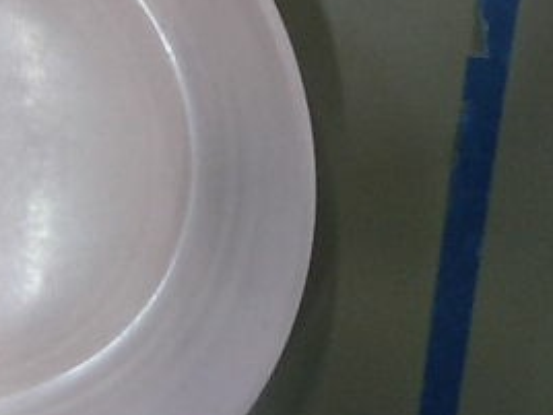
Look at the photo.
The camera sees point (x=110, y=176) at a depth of 9.5 inches.
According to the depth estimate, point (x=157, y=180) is 9.4 inches from the camera.
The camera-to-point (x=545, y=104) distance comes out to 9.0 inches.
